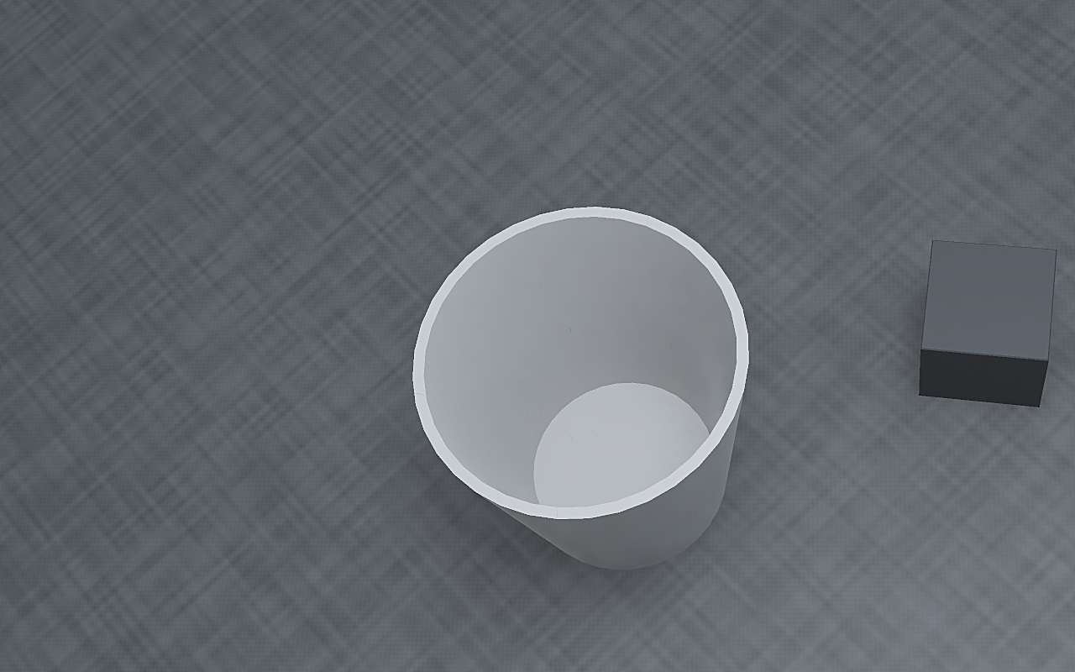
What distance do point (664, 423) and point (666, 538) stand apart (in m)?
0.05

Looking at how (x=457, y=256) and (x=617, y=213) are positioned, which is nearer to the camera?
(x=617, y=213)

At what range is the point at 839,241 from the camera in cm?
53.0

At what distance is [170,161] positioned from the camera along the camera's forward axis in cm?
59.2

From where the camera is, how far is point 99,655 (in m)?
0.52

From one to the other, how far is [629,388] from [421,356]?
96 mm

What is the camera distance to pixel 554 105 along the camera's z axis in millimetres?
571

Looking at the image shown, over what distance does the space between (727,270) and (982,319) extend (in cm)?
8.9

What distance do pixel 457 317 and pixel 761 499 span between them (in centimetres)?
11.1

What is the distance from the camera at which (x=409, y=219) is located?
563mm

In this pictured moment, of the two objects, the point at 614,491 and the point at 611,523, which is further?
the point at 614,491

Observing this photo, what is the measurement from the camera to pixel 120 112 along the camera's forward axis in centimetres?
60.5

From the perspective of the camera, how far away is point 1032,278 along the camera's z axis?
0.47 metres

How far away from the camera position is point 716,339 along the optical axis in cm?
45.8

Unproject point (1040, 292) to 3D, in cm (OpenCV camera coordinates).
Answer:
(14.1, -1.2, 47.3)

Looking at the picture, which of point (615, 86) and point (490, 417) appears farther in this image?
point (615, 86)

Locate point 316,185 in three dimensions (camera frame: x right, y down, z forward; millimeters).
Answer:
(-75, -51, 576)
